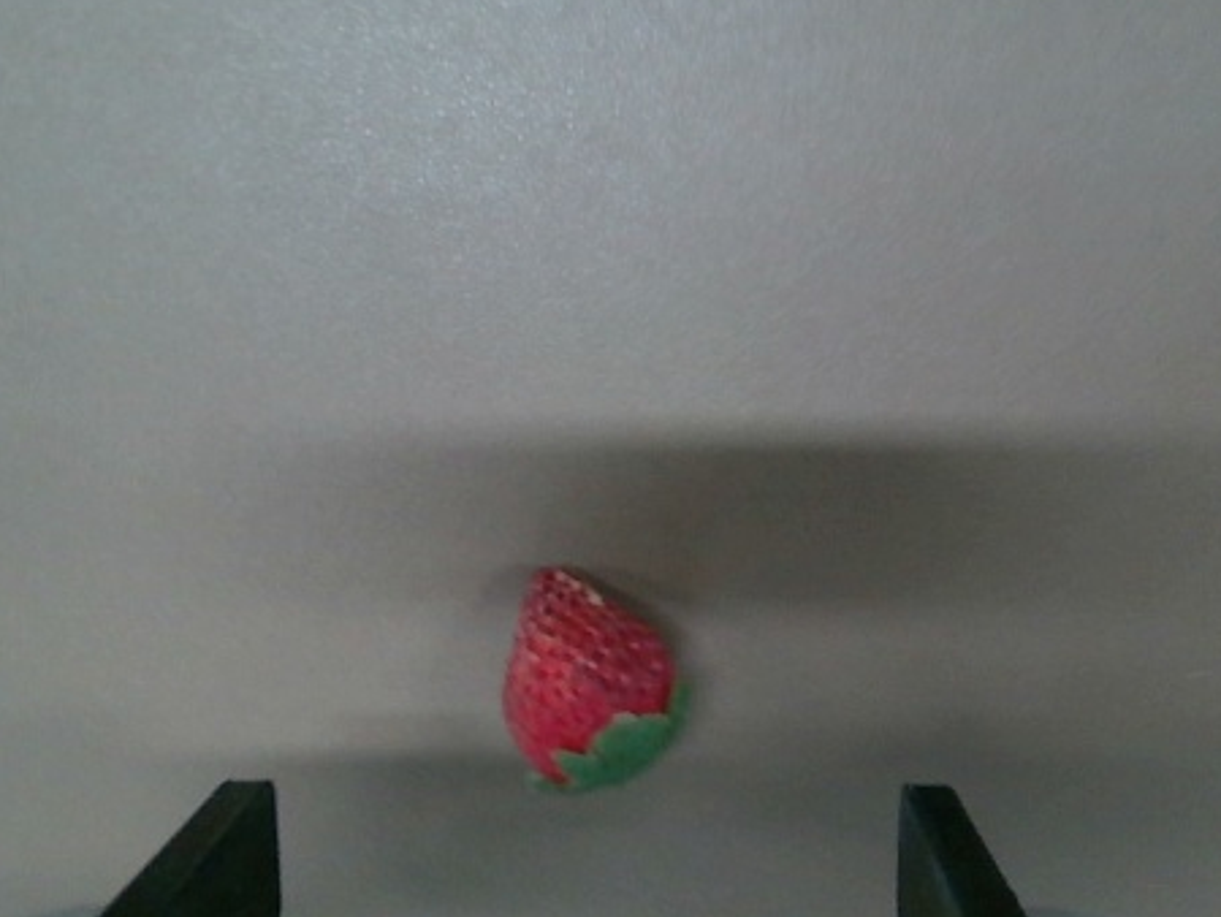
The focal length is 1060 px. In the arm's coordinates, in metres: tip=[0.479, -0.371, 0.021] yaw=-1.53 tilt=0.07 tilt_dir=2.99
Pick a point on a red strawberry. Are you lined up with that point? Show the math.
Red strawberry: pixel (590, 695)
Spot straight below the gripper: (594, 779)
Error right in the image ~ 0.000 m
Error up in the image ~ 0.015 m
Image right, in the arm's axes = (cos(yaw), sin(yaw)) = (cos(-1.53), sin(-1.53)) = (0.041, -0.999)
Image up, in the arm's axes = (-sin(yaw), cos(yaw)) = (0.999, 0.041)
Move = error right * image right + error up * image up = 0.000 * (0.041, -0.999) + 0.015 * (0.999, 0.041) = (0.015, 0.001) m
New position = tip + move = (0.479, -0.371) + (0.015, 0.001) = (0.494, -0.370) m
Distance to move = sqrt(0.015**2 + 0.001**2) = 0.015 m
Lined up (within 0.02 m)? 0.015 < 0.02, so yes
